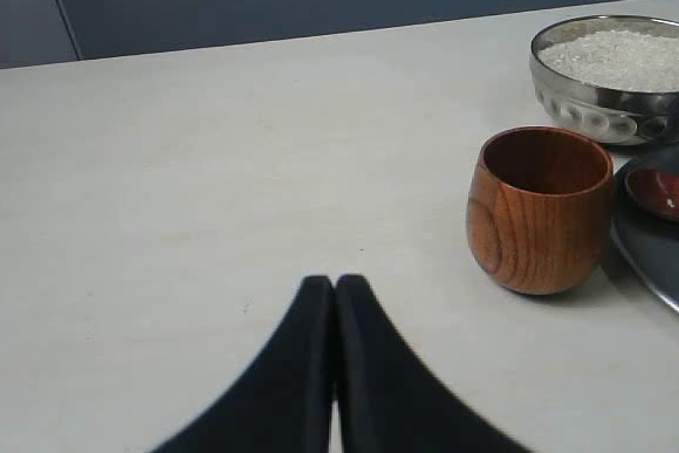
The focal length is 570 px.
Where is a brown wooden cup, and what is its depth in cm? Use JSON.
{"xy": [530, 208], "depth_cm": 28.6}
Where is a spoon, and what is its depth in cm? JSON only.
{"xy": [660, 192], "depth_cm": 38.0}
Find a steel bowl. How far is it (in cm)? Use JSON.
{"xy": [622, 116], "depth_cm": 39.3}
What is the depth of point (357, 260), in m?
0.365
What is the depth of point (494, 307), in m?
0.326
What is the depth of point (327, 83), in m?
0.575
